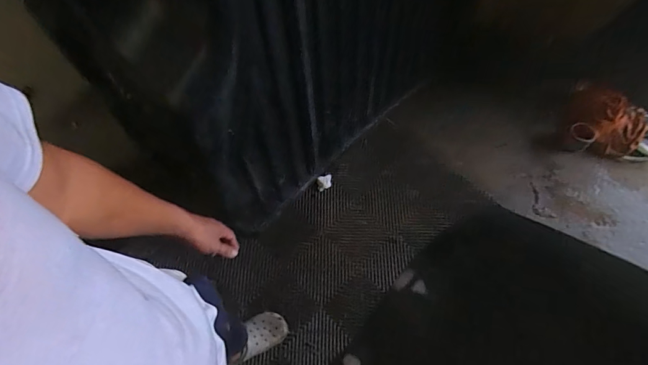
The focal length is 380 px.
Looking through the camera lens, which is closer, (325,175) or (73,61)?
(73,61)

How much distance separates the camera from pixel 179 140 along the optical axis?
1065mm

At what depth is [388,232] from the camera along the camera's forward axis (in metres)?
1.452

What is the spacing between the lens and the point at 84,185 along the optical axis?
0.425m

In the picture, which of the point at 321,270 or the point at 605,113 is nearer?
the point at 321,270

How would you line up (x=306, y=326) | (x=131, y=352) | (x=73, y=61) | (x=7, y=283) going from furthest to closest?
(x=306, y=326) > (x=73, y=61) > (x=131, y=352) > (x=7, y=283)

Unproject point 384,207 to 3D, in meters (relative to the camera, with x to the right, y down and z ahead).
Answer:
(0.244, 0.101, 1.535)

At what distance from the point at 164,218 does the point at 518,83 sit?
1.836 meters

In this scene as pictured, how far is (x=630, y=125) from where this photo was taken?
159.1 cm

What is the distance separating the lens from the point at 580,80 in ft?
5.769

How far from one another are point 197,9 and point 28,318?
2.504ft

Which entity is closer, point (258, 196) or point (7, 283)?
point (7, 283)

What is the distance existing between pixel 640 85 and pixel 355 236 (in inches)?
54.62

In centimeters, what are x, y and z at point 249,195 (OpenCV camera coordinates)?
(-25.0, 4.2, 127.1)

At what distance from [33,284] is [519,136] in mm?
1861

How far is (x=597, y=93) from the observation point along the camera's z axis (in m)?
1.688

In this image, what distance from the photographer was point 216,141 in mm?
1047

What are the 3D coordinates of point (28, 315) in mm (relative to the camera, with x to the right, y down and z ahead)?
(-168, 75, 216)

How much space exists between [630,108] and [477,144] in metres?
0.627

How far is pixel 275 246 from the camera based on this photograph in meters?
1.464

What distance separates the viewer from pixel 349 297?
1.389 m

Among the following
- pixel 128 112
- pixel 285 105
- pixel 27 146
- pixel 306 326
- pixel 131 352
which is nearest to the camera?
pixel 131 352

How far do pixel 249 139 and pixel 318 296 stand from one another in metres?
0.637
